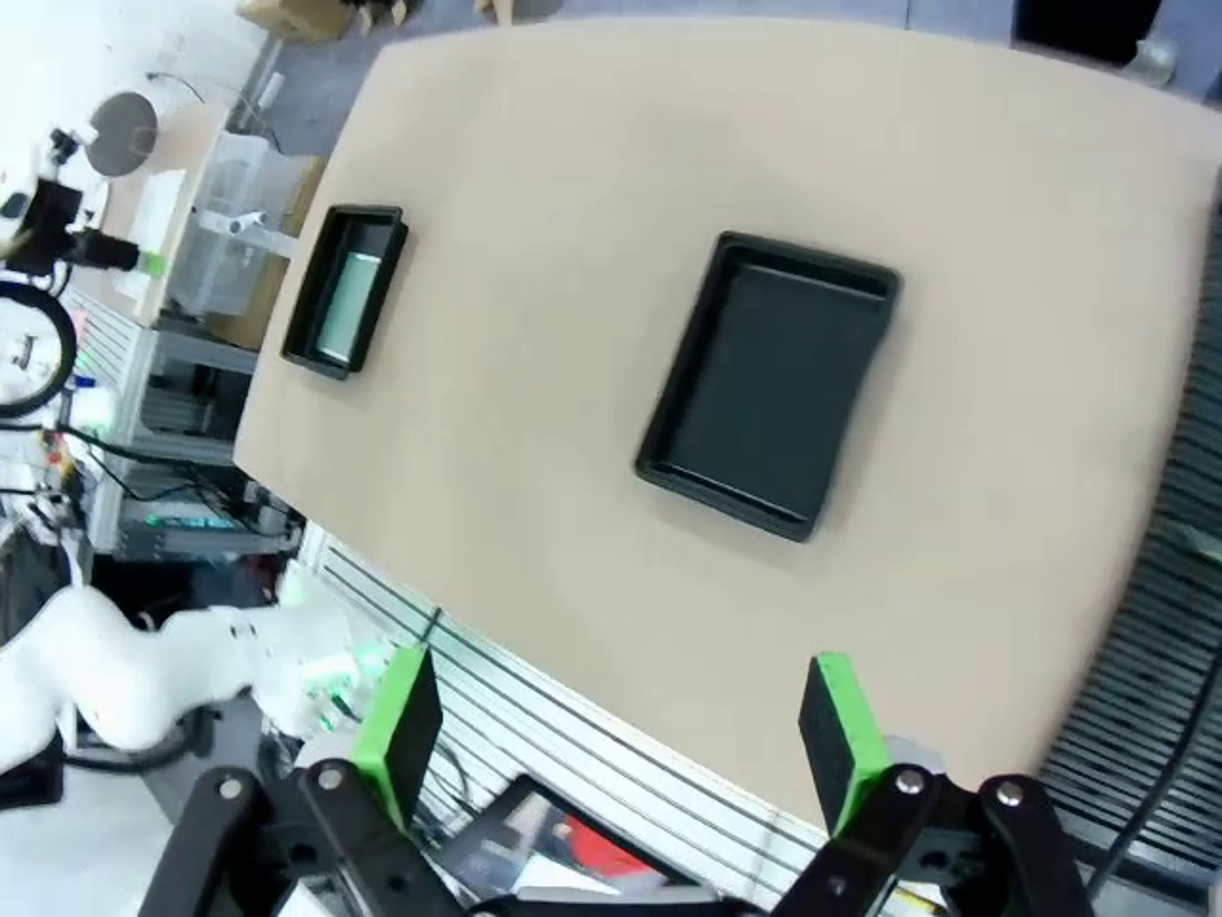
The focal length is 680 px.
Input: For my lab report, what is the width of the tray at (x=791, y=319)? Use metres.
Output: about 0.127 m
